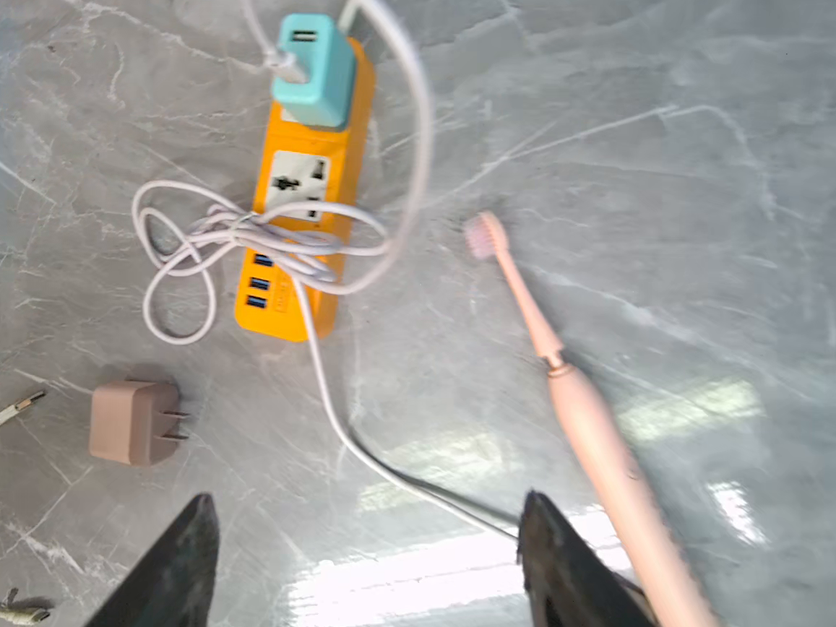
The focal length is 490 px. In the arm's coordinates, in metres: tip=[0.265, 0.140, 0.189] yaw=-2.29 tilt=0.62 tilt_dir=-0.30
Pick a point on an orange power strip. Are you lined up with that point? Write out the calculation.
Orange power strip: at (285, 316)
Spot straight below the gripper: (462, 375)
Error right in the picture: about -0.092 m
Error up in the picture: about 0.030 m
Picture right, in the arm's axes = (cos(yaw), sin(yaw)) = (cos(-2.29), sin(-2.29)) = (-0.659, -0.752)
Picture up, in the arm's axes = (-sin(yaw), cos(yaw)) = (0.752, -0.659)
Move = error right * picture right + error up * picture up = -0.092 * (-0.659, -0.752) + 0.030 * (0.752, -0.659) = (0.083, 0.049) m
Target = tip + move = (0.265, 0.140) + (0.083, 0.049) = (0.348, 0.189) m
Distance to move = sqrt(0.083^2 + 0.049^2) = 0.096 m
Lined up (within 0.02 m)? 0.096 >= 0.02, so no
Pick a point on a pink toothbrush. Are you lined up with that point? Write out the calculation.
Pink toothbrush: at (584, 420)
Spot straight below the gripper: (462, 375)
Error right in the picture: about 0.059 m
Error up in the picture: about -0.014 m
Picture right, in the arm's axes = (cos(yaw), sin(yaw)) = (cos(-2.29), sin(-2.29)) = (-0.659, -0.752)
Picture up, in the arm's axes = (-sin(yaw), cos(yaw)) = (0.752, -0.659)
Move = error right * picture right + error up * picture up = 0.059 * (-0.659, -0.752) + (-0.014) * (0.752, -0.659) = (-0.049, -0.035) m
Target = tip + move = (0.265, 0.140) + (-0.049, -0.035) = (0.216, 0.105) m
Distance to move = sqrt((-0.049)^2 + (-0.035)^2) = 0.060 m
Lined up (within 0.02 m)? 0.060 >= 0.02, so no
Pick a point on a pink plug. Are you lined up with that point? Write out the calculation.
Pink plug: at (130, 420)
Spot straight below the gripper: (462, 375)
Error right in the picture: about -0.191 m
Error up in the picture: about -0.031 m
Picture right, in the arm's axes = (cos(yaw), sin(yaw)) = (cos(-2.29), sin(-2.29)) = (-0.659, -0.752)
Picture up, in the arm's axes = (-sin(yaw), cos(yaw)) = (0.752, -0.659)
Move = error right * picture right + error up * picture up = -0.191 * (-0.659, -0.752) + (-0.031) * (0.752, -0.659) = (0.103, 0.164) m
Target = tip + move = (0.265, 0.140) + (0.103, 0.164) = (0.368, 0.304) m
Distance to move = sqrt(0.103^2 + 0.164^2) = 0.194 m
Lined up (within 0.02 m)? 0.194 >= 0.02, so no
